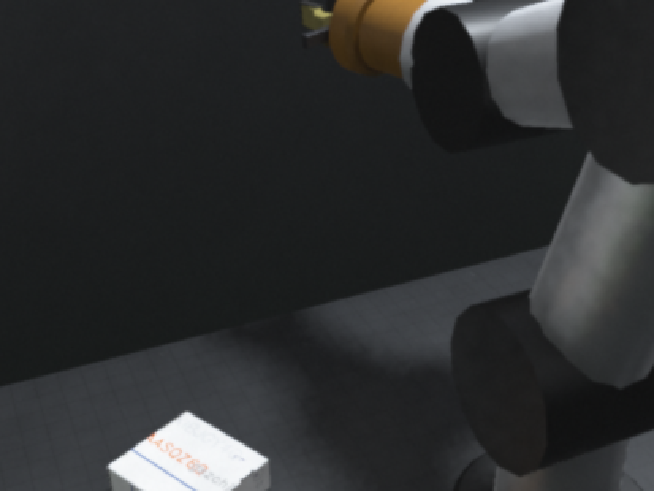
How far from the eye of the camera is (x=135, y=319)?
110.3cm

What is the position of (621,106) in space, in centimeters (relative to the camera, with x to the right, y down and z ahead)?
(11.6, -5.5, 37.0)

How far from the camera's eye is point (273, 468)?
0.673 m

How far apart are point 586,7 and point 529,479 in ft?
0.932

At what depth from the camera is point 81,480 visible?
665mm

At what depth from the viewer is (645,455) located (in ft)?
2.225

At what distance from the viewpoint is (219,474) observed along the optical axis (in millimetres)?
632

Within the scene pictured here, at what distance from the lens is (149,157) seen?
1017 mm

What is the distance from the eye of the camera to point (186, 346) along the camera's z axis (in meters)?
0.803

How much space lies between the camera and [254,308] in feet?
3.825

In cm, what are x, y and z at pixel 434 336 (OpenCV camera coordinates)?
(9.3, 7.8, 80.9)
